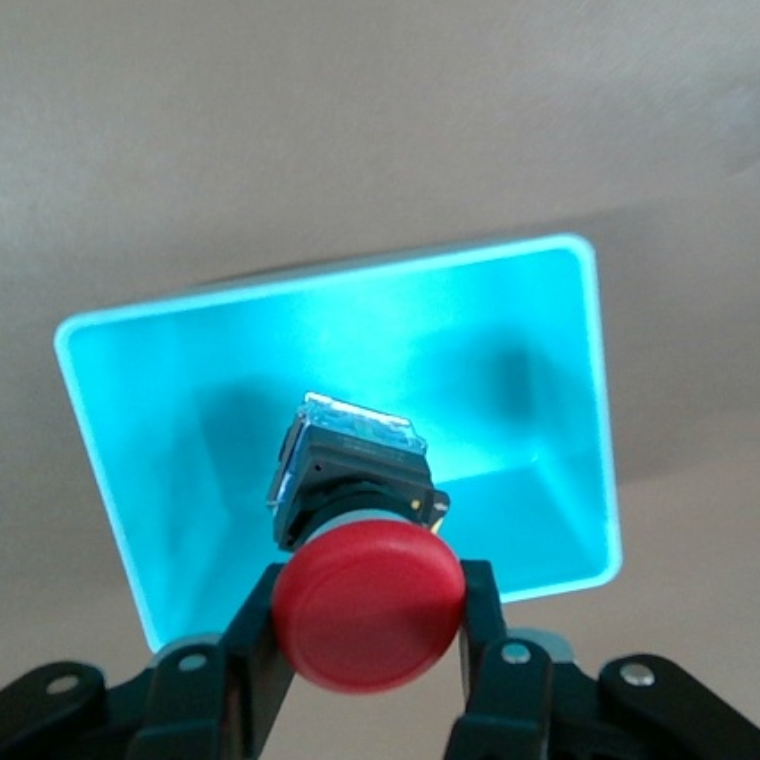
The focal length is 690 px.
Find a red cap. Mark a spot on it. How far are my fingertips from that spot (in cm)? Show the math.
Where the fingertips would meet: at (377, 601), depth ≈ 16.4 cm
Red cap: at (370, 594), depth ≈ 12.9 cm
Forward = object depth − fingertip depth = 12.9 − 16.4 = -3.5 cm
Right of the fingertips ≈ 0.1 cm
Down from the fingertips ≈ -1.4 cm
Total distance = √(forward² + right² + down²) = √((-3.5)² + 0.1² + (-1.4)²) = 3.8 cm
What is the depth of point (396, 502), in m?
0.153
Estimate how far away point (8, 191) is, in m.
0.235
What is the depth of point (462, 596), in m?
0.140
